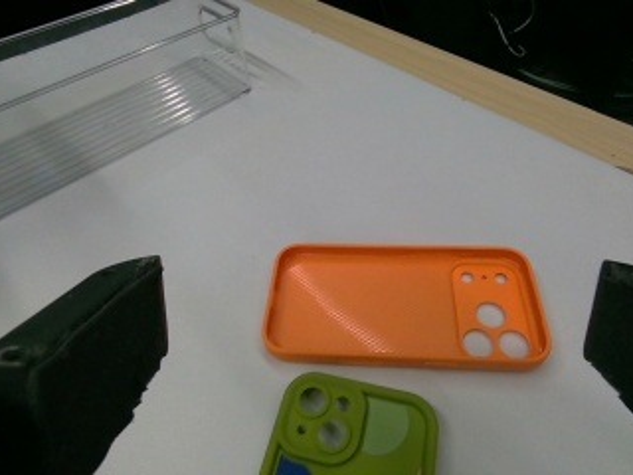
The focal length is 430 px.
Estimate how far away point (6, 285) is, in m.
0.273
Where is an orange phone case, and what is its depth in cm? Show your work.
Location: (406, 305)
Endpoints: (268, 302), (543, 309)
Apparent size = sqrt((543 - 268)^2 + (309 - 302)^2) = 275 px
Actual size ≈ 15.3 cm
Depth = focal length * actual size / apparent size = 430 * 15.3 / 275 = 23.9 cm
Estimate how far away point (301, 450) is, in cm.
19.3
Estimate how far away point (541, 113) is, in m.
0.401
